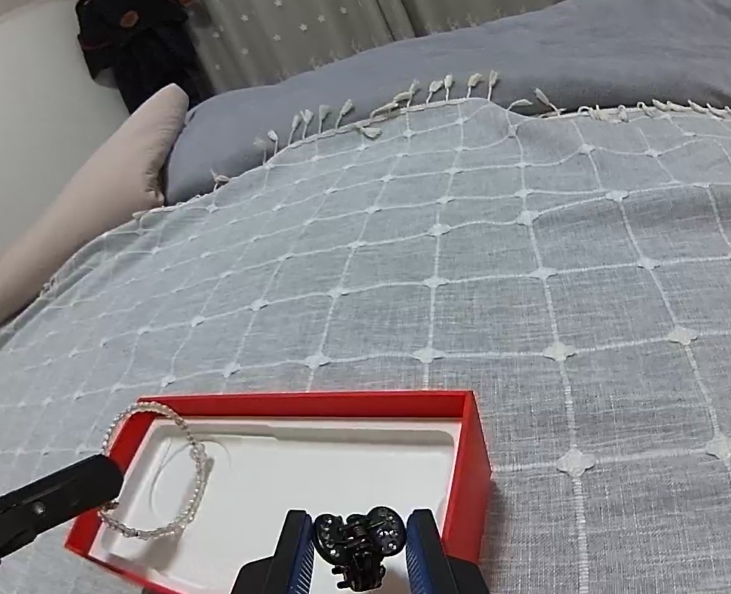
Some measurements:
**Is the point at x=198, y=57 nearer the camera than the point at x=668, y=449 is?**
no

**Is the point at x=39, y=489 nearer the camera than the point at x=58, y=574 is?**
yes

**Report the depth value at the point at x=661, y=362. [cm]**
About 19.5cm.

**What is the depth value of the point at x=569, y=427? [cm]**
It's about 18.8cm away.

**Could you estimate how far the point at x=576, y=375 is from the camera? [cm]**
The point at x=576, y=375 sits about 21.0cm away.

